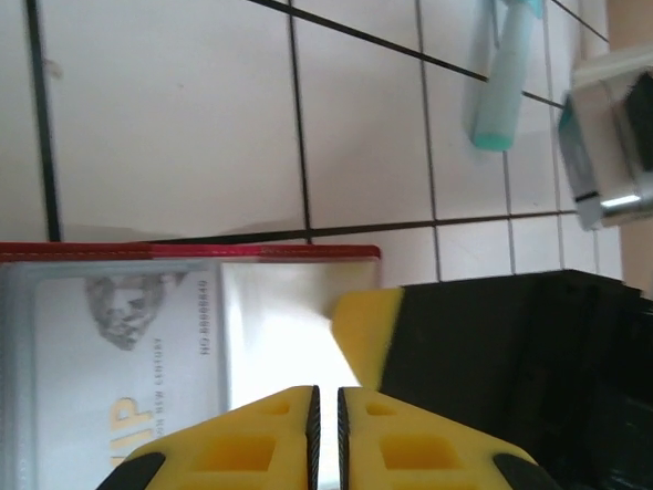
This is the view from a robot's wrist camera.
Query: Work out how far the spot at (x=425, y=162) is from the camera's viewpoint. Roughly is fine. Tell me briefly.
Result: Roughly 26cm from the viewpoint.
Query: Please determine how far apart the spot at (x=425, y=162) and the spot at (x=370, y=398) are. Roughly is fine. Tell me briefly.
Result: About 20cm.
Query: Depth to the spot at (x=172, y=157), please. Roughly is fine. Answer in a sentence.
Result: It's about 15cm away.
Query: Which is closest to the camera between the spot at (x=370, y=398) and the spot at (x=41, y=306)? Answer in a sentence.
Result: The spot at (x=370, y=398) is nearer the lens.
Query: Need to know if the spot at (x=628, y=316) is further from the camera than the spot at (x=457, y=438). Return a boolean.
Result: true
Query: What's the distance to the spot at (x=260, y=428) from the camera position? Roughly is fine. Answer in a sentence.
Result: It's 7cm away.
